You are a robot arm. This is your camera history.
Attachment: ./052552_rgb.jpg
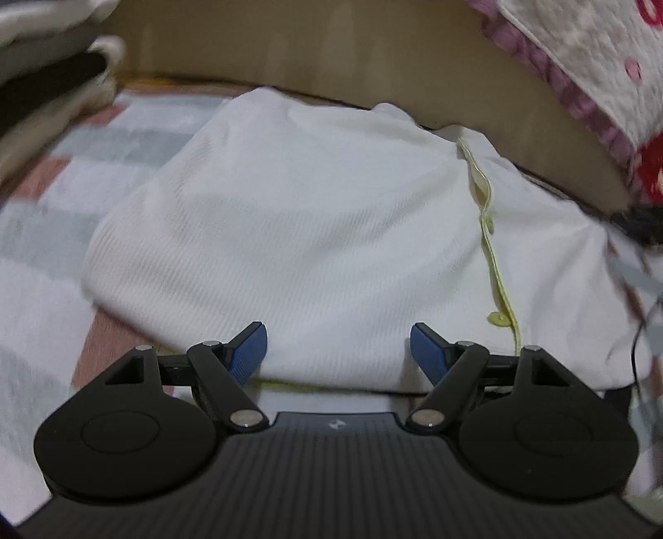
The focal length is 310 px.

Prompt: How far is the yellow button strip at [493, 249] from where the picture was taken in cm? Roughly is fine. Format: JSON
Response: {"answer_cm": 24}

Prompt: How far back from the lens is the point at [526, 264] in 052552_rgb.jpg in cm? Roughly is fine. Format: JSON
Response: {"answer_cm": 25}

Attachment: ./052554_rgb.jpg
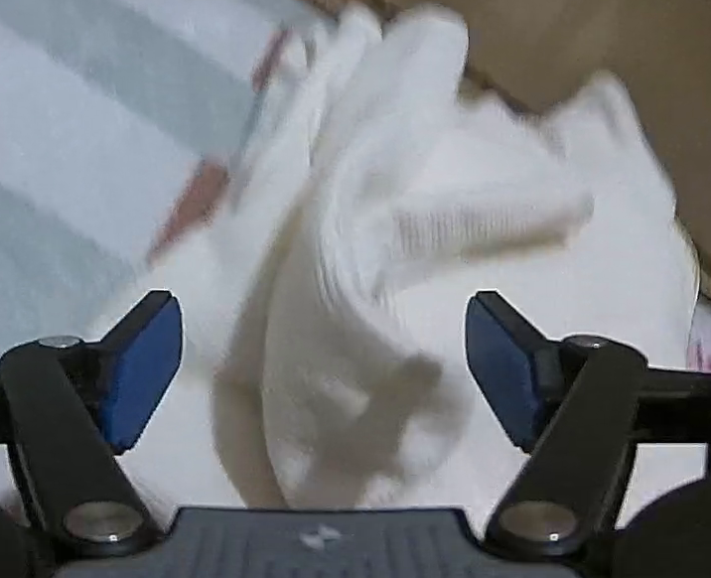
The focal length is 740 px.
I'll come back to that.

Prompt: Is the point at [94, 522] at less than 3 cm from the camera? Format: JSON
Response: {"answer": false}

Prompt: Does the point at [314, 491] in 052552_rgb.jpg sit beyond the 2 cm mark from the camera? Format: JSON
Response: {"answer": true}

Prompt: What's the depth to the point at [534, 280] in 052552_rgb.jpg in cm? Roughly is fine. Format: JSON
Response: {"answer_cm": 24}

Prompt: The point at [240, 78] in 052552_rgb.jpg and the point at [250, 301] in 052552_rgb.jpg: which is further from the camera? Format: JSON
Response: {"answer": "point at [240, 78] in 052552_rgb.jpg"}

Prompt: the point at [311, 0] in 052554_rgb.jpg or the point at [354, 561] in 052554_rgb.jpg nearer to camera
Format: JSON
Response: {"answer": "point at [354, 561] in 052554_rgb.jpg"}

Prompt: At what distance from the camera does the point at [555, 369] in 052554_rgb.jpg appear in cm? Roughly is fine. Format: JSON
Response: {"answer_cm": 11}

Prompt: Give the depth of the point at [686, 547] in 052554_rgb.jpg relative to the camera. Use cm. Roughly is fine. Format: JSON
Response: {"answer_cm": 6}

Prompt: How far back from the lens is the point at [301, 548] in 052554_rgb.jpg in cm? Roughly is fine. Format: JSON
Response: {"answer_cm": 7}

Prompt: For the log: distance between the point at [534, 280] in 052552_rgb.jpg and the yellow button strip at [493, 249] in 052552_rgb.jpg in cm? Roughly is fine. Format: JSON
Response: {"answer_cm": 5}

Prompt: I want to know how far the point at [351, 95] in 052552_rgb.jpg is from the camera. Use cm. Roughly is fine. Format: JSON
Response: {"answer_cm": 41}

